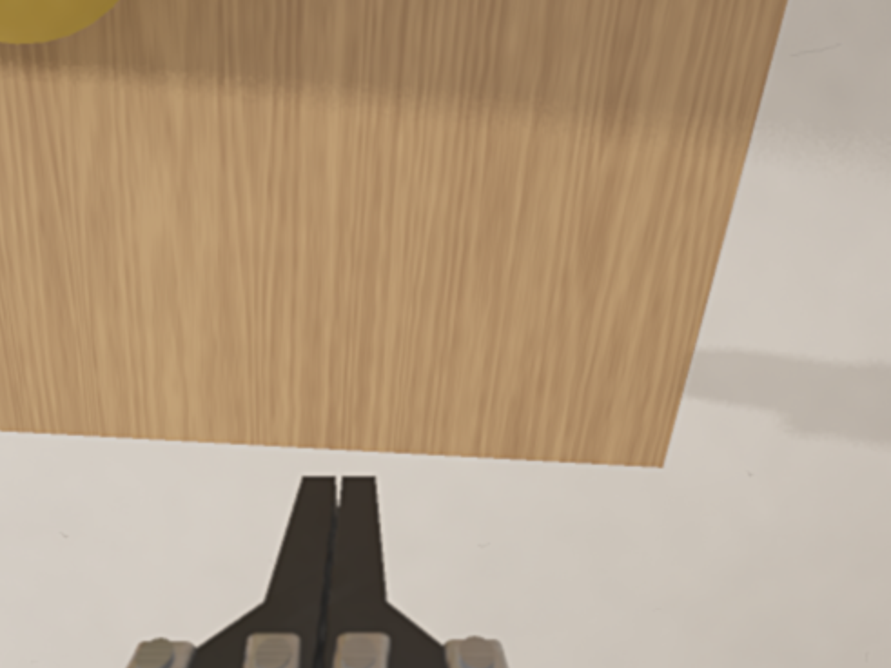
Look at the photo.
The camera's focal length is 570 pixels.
**Question:** How deep is the surface at (861,66) relative to the fingertips, in the gripper's pointing direction? Answer in a sentence.
**Answer:** For the fingertips to be even with the surface at (861,66), the arm must advance 3.8in.

**Question:** Where do I need to move, side to side and up and down, to be pointing at the surface at (176,552)? Answer in a sentence.
**Answer:** In its own frame, the gripper should go toward the surface at (176,552) by 3.0in left and 4.0in down.

**Question:** Based on the hand-eye camera, up or down to aim at the surface at (861,66)? Answer in a sentence.
**Answer:** In the wrist camera image, pointing straight at the surface at (861,66) requires the gripper to move up.

